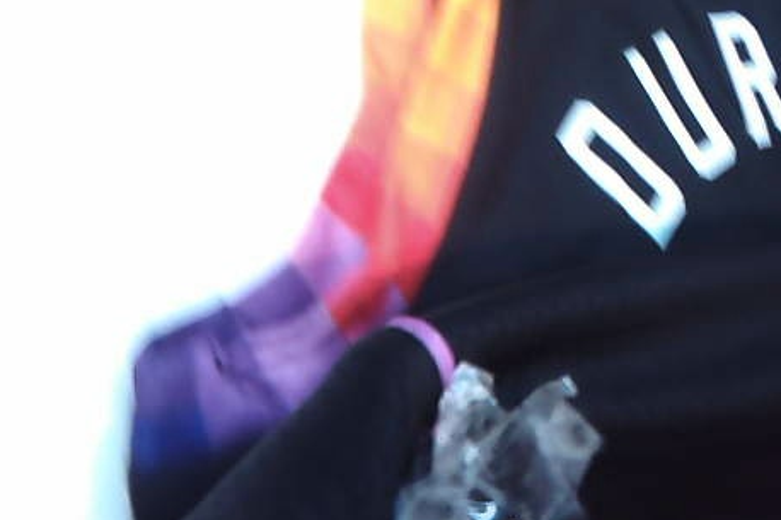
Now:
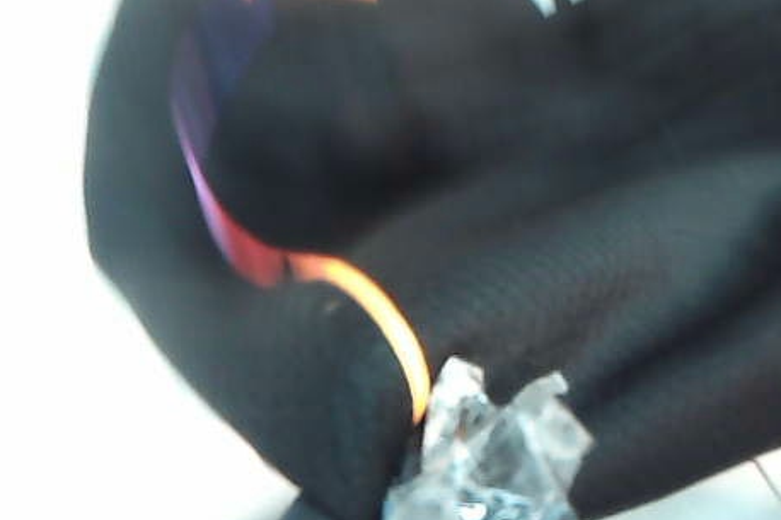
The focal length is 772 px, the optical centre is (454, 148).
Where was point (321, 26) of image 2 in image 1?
out of view
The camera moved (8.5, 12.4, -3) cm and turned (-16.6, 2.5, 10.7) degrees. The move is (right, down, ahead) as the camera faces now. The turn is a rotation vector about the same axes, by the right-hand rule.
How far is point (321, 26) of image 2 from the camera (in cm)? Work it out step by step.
Same point in image 1: out of view, so can't triangulate
Depth by eye: about 24.1 cm
